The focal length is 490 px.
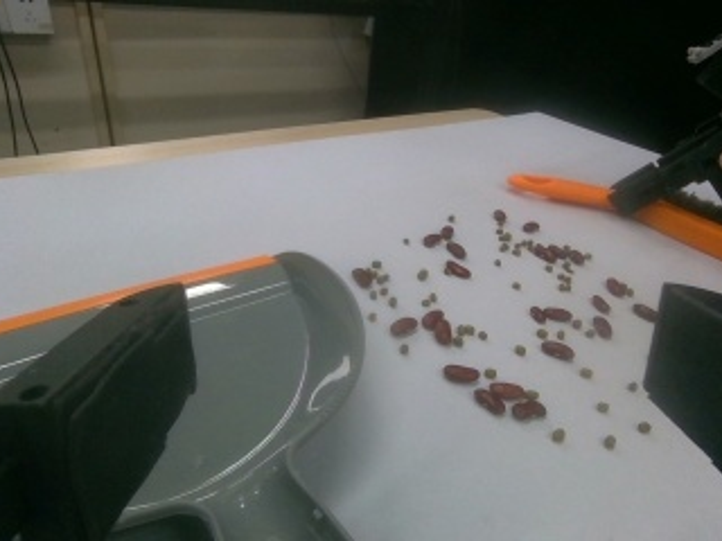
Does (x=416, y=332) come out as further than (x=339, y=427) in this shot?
Yes

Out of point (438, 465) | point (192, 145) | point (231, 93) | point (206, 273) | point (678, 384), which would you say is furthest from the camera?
point (231, 93)

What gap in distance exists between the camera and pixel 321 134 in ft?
1.865

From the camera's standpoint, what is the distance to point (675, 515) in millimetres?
177

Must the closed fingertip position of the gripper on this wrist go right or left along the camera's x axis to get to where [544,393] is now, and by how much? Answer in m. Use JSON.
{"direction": "right", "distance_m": 0.073}

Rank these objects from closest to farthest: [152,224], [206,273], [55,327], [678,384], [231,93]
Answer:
[678,384] < [55,327] < [206,273] < [152,224] < [231,93]

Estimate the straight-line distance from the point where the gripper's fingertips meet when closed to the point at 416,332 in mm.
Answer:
141

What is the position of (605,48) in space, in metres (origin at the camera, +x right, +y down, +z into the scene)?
(0.523, -0.475, 1.029)

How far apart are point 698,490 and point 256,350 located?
0.624 feet

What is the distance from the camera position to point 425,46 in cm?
148.9

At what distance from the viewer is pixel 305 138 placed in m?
0.550

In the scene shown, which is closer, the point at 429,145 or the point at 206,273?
the point at 206,273

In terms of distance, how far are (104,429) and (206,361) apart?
6.12 inches

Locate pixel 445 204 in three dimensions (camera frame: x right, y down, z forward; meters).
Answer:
(0.068, -0.054, 0.393)

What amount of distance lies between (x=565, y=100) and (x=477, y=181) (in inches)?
33.12

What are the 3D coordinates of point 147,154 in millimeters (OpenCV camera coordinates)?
(-199, -109, 460)

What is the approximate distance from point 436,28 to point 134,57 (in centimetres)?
85.8

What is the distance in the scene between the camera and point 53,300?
244mm

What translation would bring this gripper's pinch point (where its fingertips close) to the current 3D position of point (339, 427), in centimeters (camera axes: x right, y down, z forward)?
(-2.0, 5.5, 8.3)

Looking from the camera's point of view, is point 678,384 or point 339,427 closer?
point 678,384

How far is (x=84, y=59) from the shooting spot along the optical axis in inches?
49.32

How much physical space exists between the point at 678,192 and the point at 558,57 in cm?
89.3

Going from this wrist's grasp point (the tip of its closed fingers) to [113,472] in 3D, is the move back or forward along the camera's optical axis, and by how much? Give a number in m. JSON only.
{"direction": "back", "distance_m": 0.047}

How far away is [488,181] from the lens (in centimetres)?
44.6

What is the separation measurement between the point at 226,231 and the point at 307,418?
6.44 inches

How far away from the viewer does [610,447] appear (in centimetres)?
19.9

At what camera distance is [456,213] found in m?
0.379
